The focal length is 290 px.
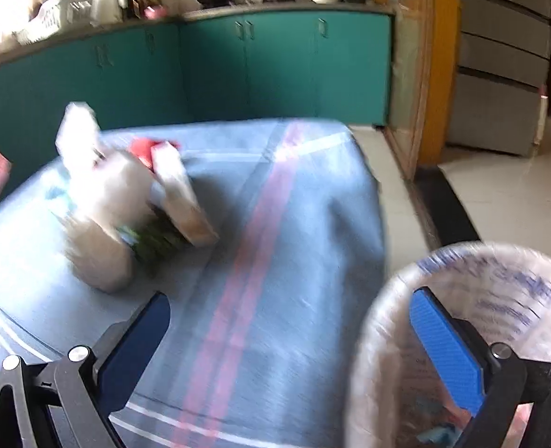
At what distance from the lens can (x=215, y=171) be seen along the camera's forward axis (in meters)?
0.339

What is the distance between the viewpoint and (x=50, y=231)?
10.41 inches

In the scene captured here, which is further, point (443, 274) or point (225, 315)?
point (443, 274)

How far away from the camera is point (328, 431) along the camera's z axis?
0.121 meters

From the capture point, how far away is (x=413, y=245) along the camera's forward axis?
0.920 meters

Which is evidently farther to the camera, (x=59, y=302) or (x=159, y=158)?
(x=159, y=158)

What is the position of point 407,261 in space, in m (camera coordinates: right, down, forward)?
(0.426, 0.125, 0.868)

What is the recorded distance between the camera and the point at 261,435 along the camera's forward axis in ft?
0.390

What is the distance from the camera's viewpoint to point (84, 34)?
0.756 m

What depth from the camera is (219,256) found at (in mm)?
226

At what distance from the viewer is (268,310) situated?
184mm

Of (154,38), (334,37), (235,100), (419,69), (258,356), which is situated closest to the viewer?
(258,356)

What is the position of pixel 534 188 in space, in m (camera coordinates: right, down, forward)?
(1.434, -0.178, 1.123)

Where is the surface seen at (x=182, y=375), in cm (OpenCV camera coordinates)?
(-5.6, 8.9, 14.8)

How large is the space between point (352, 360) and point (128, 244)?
17.9 cm

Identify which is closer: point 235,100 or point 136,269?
point 136,269

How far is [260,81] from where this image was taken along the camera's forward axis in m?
1.619

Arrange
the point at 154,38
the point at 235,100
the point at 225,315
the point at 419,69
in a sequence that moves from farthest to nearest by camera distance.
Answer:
the point at 235,100 → the point at 154,38 → the point at 419,69 → the point at 225,315

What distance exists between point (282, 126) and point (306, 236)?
243 millimetres

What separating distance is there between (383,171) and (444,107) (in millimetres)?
443

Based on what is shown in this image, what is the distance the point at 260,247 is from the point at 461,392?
18.5cm

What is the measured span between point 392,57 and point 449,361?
1781 millimetres

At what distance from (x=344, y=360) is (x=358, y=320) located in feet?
0.110
